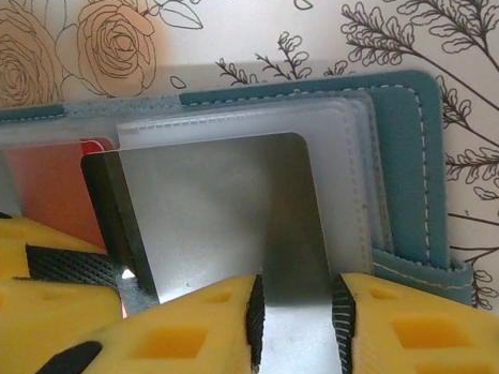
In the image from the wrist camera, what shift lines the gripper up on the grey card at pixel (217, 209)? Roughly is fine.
left by 2 cm / up by 2 cm
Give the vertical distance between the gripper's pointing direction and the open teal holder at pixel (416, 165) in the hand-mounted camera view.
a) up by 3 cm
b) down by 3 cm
a
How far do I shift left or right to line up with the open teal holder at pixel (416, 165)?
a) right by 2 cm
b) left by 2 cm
a
